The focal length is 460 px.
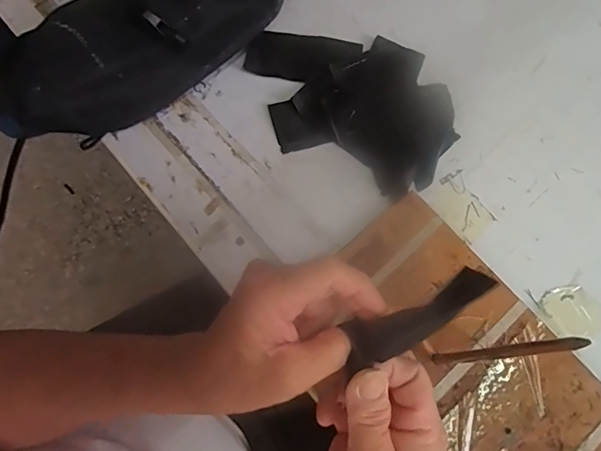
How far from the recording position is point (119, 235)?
1.261m

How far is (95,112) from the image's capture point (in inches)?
16.33

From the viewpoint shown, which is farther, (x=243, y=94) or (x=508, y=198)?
(x=243, y=94)

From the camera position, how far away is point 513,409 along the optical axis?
0.356 metres

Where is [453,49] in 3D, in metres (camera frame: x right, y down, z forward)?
(0.164, -0.188, 0.461)

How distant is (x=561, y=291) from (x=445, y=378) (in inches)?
5.29

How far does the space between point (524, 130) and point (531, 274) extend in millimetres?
145

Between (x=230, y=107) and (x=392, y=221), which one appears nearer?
(x=392, y=221)

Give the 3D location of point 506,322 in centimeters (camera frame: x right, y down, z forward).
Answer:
(17.6, 8.2, 37.5)

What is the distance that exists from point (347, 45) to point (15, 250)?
1129mm

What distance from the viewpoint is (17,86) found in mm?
406

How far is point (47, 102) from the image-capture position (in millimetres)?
390

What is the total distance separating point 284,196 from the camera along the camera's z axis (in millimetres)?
436

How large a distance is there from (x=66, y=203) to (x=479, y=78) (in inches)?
45.87

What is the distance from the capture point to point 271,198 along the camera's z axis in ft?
1.433

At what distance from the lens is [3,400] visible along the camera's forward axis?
292mm

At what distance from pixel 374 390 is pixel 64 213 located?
1.243 m

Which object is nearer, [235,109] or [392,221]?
[392,221]

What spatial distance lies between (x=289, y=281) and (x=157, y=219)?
1117 millimetres

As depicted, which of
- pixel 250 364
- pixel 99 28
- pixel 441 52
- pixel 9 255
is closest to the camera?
pixel 250 364

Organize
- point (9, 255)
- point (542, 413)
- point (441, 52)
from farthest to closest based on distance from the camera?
point (9, 255), point (441, 52), point (542, 413)

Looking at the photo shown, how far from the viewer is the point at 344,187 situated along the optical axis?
428 mm

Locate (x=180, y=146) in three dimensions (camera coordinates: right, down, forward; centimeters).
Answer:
(-11.4, -7.7, 45.4)
